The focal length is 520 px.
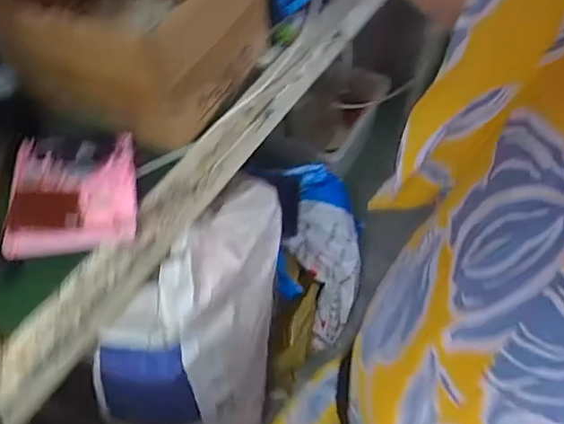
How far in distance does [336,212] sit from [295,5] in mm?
498

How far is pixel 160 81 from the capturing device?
0.570 m

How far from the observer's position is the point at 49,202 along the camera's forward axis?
0.583m

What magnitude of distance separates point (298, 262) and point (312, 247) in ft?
0.151

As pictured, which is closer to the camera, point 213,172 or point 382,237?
point 213,172

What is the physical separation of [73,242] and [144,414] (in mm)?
309

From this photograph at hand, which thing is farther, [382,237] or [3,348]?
[382,237]

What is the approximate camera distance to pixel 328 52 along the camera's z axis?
0.777 metres

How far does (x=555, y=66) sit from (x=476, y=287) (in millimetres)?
100

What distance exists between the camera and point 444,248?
0.264 meters

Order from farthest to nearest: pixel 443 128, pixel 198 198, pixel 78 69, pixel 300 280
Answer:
pixel 300 280
pixel 198 198
pixel 78 69
pixel 443 128

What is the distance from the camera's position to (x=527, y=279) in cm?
22.6

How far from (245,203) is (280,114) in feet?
0.420

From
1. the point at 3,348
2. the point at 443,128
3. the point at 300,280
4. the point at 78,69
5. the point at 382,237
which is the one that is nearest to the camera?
the point at 443,128

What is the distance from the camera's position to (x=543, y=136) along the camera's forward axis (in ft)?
0.722

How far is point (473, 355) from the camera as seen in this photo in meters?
0.243

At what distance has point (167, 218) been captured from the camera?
1.949ft

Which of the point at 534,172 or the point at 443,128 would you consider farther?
the point at 443,128

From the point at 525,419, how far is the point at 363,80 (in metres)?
1.342

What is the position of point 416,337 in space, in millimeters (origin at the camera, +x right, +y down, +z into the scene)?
(69, 64, 269)

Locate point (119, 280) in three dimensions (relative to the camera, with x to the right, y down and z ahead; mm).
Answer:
(-175, 74, 555)

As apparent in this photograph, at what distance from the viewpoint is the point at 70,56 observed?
1.769 feet

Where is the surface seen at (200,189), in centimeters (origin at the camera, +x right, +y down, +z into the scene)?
(-9.8, -2.8, 62.3)
